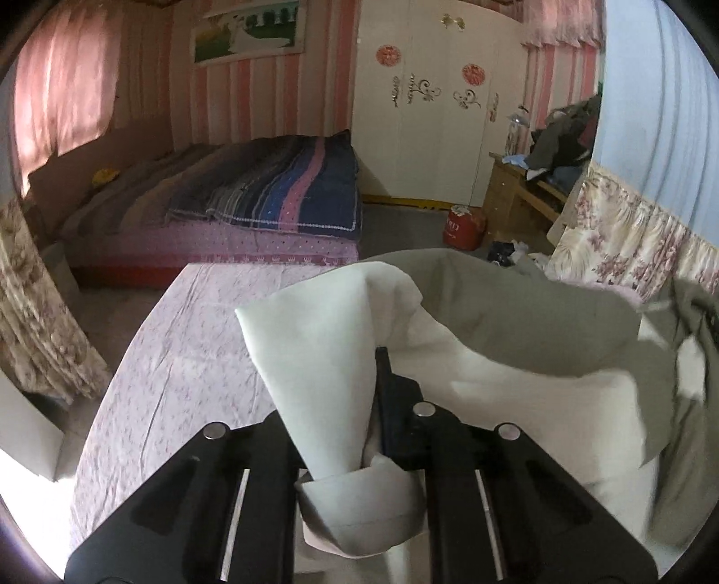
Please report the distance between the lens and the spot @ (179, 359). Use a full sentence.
The depth of the spot @ (179, 359) is 0.27 metres.
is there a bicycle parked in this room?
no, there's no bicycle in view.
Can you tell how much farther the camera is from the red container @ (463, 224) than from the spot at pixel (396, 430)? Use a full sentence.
The camera's distance to the red container @ (463, 224) is greater than its distance to the spot at pixel (396, 430) by 1.83 metres.
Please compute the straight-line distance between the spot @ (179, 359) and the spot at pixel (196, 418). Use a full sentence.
Going straight from the spot @ (179, 359) to the spot at pixel (196, 418) covers 0.08 metres.
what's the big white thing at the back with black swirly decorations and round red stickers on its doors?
it's a wardrobe.
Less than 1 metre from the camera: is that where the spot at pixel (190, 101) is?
no
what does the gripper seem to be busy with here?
it seems to be handling or folding a piece of grey and white cloth.
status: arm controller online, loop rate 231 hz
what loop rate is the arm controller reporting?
231 hz
